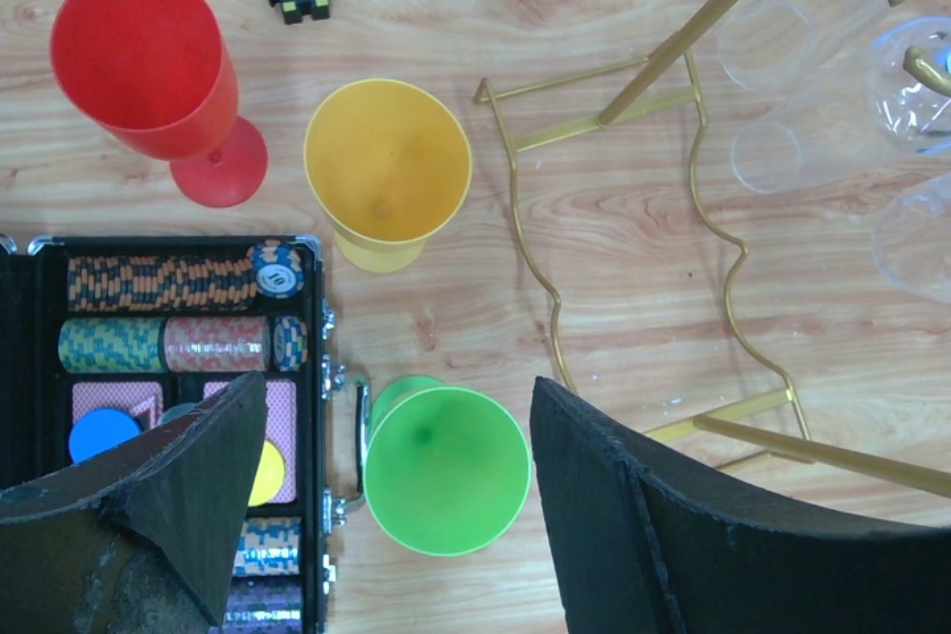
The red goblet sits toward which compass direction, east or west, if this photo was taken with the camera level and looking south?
East.

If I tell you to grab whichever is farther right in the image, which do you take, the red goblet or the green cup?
The green cup.

